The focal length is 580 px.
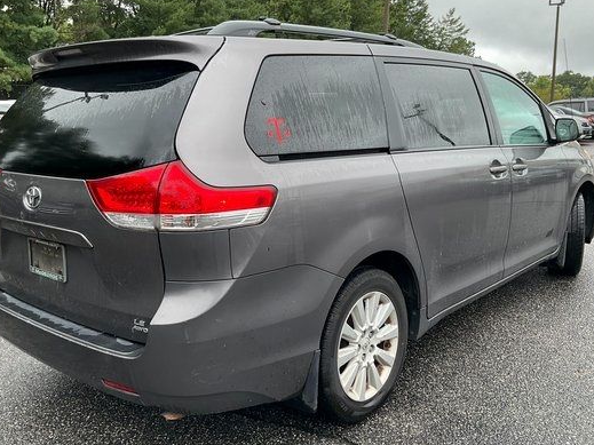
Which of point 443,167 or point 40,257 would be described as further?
point 443,167

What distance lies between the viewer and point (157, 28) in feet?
105

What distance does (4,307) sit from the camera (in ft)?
8.75

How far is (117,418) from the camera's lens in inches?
112

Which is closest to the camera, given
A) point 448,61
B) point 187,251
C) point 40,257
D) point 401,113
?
point 187,251

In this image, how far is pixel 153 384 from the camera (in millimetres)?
2132

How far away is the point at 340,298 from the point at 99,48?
149 centimetres

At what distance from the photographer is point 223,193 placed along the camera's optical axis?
2.09 m

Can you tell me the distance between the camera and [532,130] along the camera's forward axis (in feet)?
13.9

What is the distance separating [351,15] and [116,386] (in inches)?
1846

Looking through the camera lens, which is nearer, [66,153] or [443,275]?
[66,153]

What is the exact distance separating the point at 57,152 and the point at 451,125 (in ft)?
7.02

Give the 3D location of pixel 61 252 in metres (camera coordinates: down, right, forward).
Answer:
(0.12, -0.98, 2.39)

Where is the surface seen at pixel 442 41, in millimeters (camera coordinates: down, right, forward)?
(-17351, 13929, 55949)

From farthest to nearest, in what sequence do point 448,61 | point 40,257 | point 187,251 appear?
point 448,61, point 40,257, point 187,251

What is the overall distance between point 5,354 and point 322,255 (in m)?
2.29

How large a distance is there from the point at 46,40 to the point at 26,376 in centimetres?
2524

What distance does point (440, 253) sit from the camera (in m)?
3.09

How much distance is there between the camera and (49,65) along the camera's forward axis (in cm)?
273

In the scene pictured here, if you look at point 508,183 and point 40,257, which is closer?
point 40,257

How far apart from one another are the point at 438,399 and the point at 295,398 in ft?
3.02

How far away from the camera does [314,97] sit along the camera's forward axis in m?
2.54

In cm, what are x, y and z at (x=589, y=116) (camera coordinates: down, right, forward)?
(-430, 1181, 2376)
